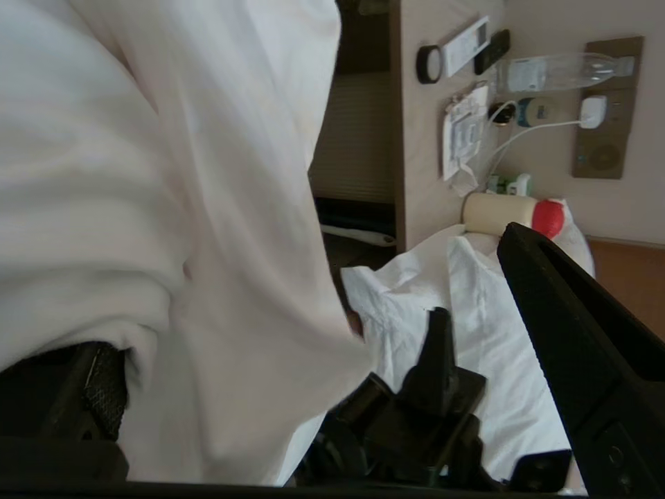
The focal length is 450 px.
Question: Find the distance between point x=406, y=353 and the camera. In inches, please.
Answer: 29.5 in

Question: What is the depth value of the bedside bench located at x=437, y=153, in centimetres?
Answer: 81.7 cm

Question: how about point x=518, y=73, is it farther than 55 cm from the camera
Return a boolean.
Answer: True

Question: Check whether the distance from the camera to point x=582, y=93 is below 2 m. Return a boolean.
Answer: True

